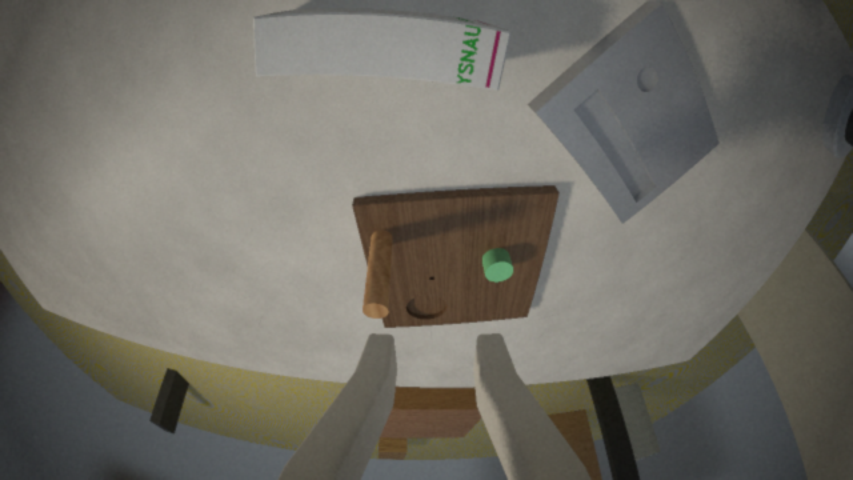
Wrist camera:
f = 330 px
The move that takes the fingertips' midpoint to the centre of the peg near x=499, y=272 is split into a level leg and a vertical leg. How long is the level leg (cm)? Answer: roughly 6.8 centimetres
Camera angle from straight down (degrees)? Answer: roughly 42 degrees
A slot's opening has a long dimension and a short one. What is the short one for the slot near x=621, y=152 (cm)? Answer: roughly 1.7 centimetres
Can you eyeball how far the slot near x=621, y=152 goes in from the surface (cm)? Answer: roughly 0.6 centimetres
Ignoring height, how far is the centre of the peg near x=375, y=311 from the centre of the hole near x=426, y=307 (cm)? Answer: roughly 7.7 centimetres
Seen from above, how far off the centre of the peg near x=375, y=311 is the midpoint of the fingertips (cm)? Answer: roughly 4.0 centimetres
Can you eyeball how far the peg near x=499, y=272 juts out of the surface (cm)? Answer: roughly 1.3 centimetres
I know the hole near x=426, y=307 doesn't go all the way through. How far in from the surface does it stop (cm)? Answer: roughly 0.4 centimetres
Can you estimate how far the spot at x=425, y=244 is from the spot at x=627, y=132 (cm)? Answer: roughly 13.7 centimetres
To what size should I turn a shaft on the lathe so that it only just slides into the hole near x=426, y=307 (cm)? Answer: roughly 3.1 centimetres
